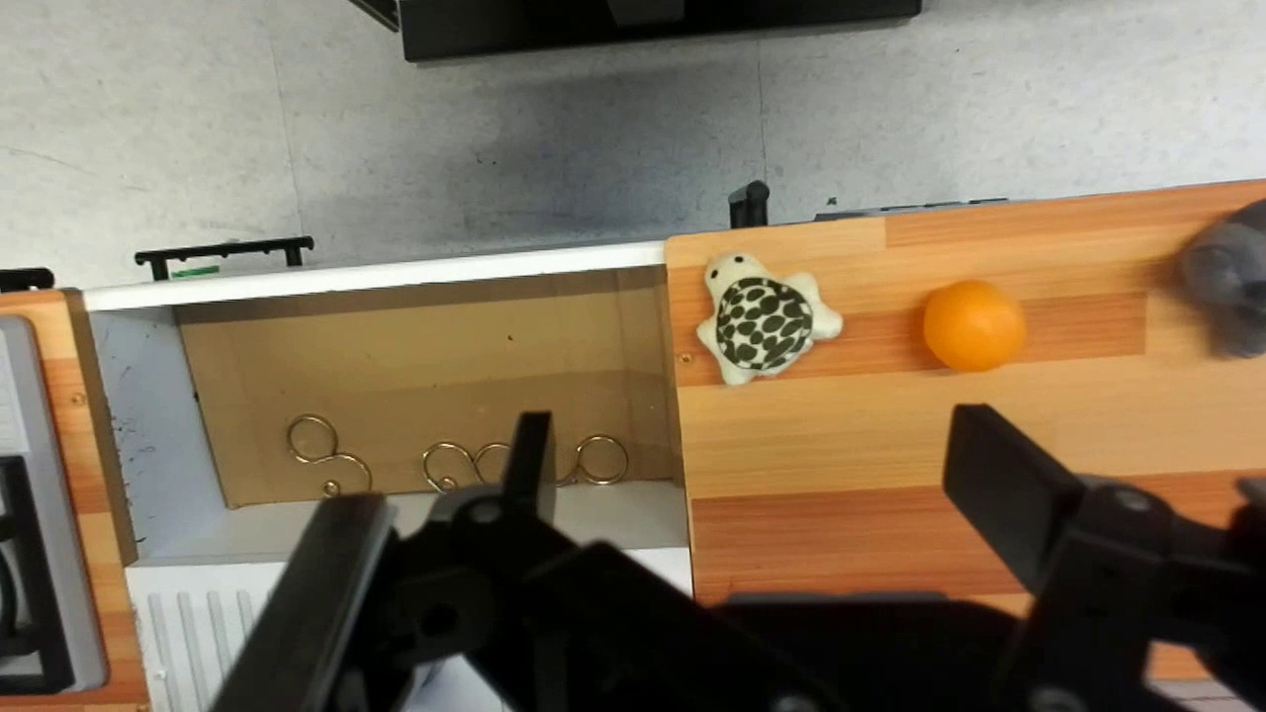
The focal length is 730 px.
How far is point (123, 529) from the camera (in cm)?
43.5
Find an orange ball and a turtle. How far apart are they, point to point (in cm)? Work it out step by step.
Orange ball: at (973, 326), depth ≈ 32.7 cm
Turtle: at (765, 320), depth ≈ 34.8 cm
Gap across the image ≈ 9.0 cm
Depth gap = 34.8 − 32.7 = 2.1 cm
Straight-line distance = √(gap across the image² + depth gap²) = √(9.0² + 2.1²) = 9.2 cm
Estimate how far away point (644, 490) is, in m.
0.49
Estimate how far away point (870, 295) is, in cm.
36.1
